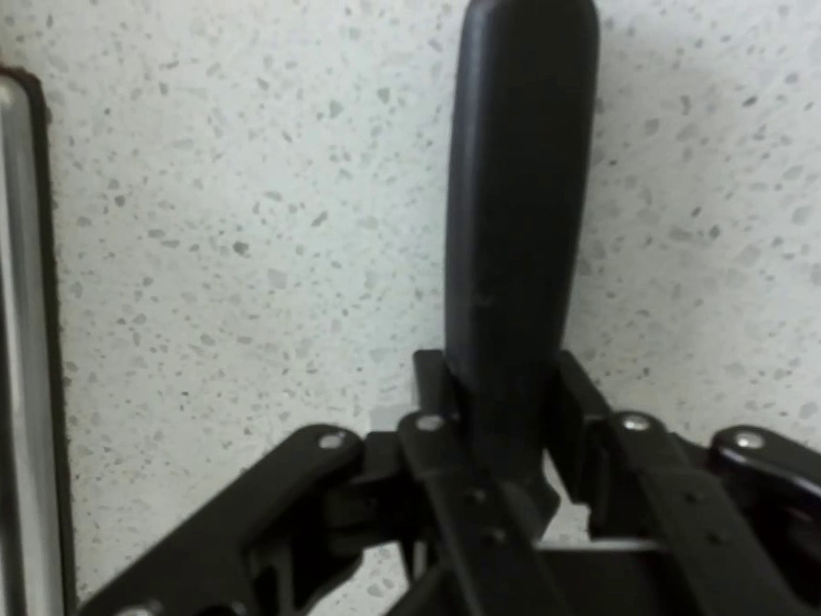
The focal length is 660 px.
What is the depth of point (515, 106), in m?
0.13
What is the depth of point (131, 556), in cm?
20.6
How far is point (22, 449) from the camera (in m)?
0.18
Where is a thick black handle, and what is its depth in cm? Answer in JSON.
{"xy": [527, 78], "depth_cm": 12.6}
